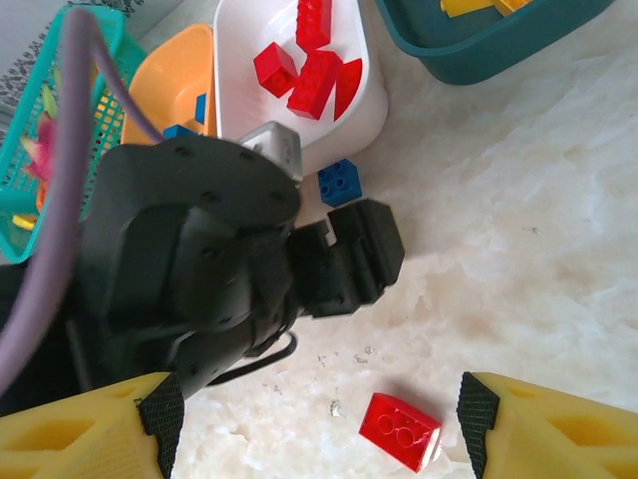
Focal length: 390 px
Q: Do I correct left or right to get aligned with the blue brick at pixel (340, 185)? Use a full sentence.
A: Relative to the gripper, the blue brick at pixel (340, 185) is on the right.
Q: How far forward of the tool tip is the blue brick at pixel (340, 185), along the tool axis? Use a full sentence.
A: Projected onto the approach axis, the distance from the fingertips to the blue brick at pixel (340, 185) comes to 265mm.
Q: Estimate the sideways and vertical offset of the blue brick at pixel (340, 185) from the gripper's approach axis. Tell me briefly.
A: Shift 19mm to the right and 32mm down.
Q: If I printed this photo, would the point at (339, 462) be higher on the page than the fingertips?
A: No.
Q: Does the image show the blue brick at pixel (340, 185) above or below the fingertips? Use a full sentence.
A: The blue brick at pixel (340, 185) appears above the fingertips in the image.
